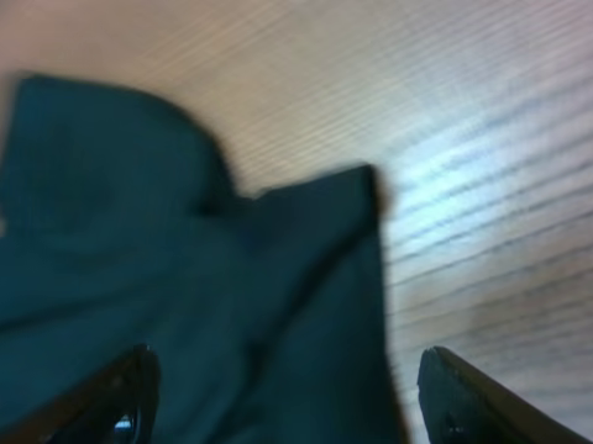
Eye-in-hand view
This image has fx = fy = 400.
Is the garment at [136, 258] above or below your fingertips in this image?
Above
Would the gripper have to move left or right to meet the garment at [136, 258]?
left
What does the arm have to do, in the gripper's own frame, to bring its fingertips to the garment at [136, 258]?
Left by 10.2cm, down by 6.3cm, forward by 16.0cm
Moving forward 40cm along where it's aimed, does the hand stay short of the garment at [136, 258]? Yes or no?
No
